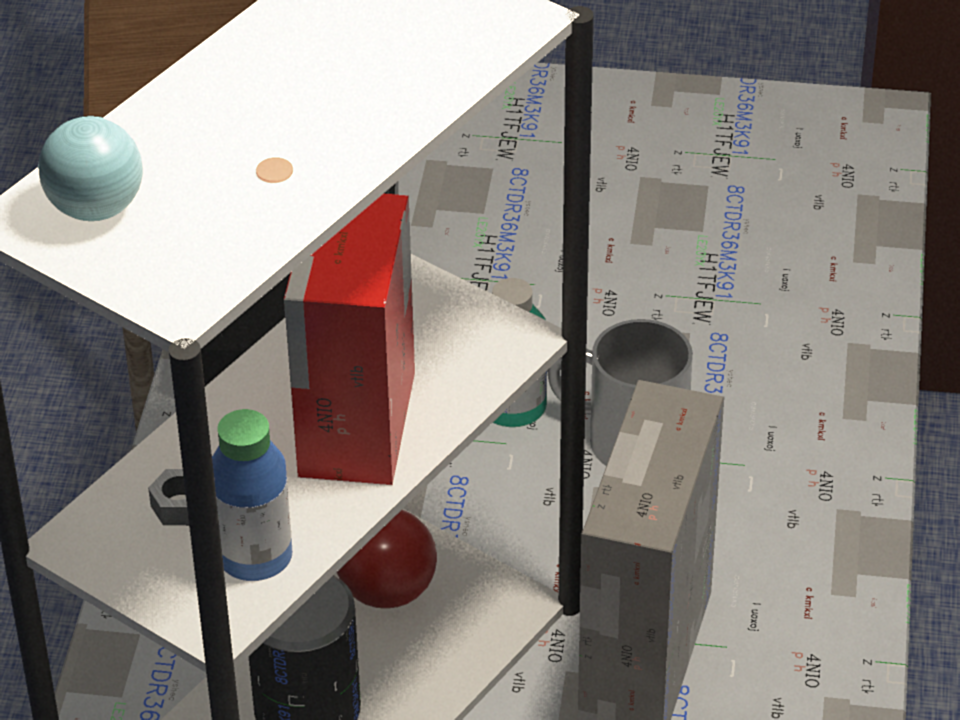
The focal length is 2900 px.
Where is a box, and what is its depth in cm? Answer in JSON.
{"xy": [649, 555], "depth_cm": 186.0}
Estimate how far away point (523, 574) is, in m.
2.095
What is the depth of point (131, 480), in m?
1.805
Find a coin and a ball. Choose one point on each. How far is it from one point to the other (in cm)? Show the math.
Coin: at (274, 170), depth ≈ 161.3 cm
Ball: at (90, 168), depth ≈ 154.7 cm
Difference in the image plane ≈ 9.4 cm
Depth difference = 161.3 - 154.7 = 6.6 cm
Distance = sqrt(difference in the image plane^2 + depth difference^2) = sqrt(9.4^2 + 6.6^2) = 11.5 cm
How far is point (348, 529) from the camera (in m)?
1.773
